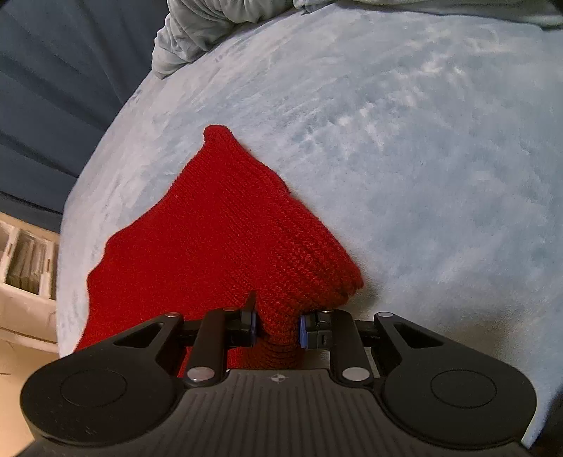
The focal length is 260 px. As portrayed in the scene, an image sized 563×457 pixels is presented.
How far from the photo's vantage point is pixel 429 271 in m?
0.143

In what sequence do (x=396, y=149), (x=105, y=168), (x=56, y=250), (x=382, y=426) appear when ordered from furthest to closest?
1. (x=56, y=250)
2. (x=105, y=168)
3. (x=396, y=149)
4. (x=382, y=426)

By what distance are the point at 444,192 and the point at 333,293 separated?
0.105m

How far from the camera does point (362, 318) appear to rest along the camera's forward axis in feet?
0.513

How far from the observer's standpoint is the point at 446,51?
175 millimetres

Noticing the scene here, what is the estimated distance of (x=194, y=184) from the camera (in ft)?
0.803

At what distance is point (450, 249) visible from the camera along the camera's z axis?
0.455ft

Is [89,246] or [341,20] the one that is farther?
[89,246]

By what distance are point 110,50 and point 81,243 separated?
0.896m

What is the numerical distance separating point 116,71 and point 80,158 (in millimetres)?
450

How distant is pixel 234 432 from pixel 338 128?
0.772 ft

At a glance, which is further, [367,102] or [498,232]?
[367,102]

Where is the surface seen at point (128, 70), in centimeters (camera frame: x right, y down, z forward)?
(-70.5, -79.1, 88.3)

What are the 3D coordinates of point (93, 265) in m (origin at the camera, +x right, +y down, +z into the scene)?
(-0.409, 0.054, 0.471)

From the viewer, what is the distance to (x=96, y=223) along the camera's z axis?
551 mm

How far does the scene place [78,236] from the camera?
65.6cm

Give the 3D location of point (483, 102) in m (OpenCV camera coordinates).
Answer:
(0.166, -0.113, 0.145)

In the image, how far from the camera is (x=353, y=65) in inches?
9.34

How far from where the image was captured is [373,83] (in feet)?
0.700

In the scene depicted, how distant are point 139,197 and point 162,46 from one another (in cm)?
58.3

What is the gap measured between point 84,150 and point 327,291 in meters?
1.366

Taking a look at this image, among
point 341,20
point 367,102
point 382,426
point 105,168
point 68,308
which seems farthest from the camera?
point 105,168

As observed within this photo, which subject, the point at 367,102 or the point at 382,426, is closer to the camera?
the point at 382,426
